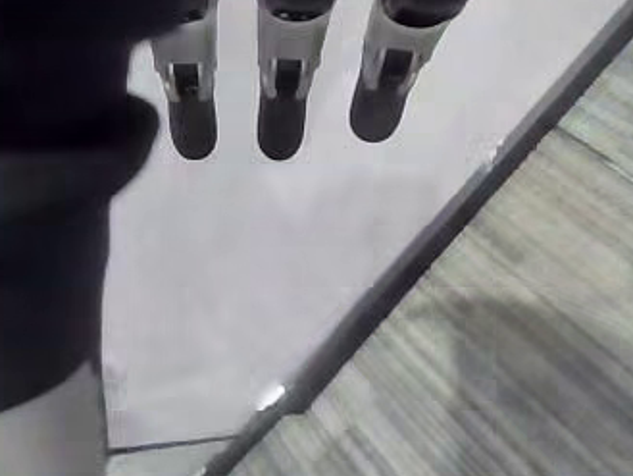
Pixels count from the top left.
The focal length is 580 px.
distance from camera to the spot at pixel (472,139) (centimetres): 52
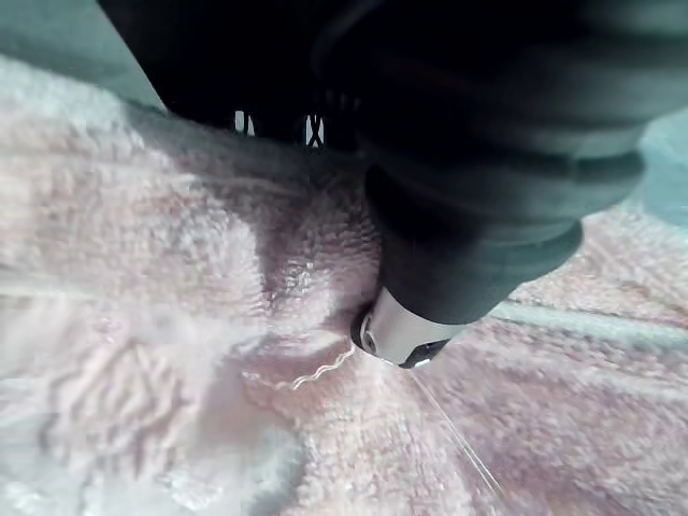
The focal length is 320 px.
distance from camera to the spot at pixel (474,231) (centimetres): 8
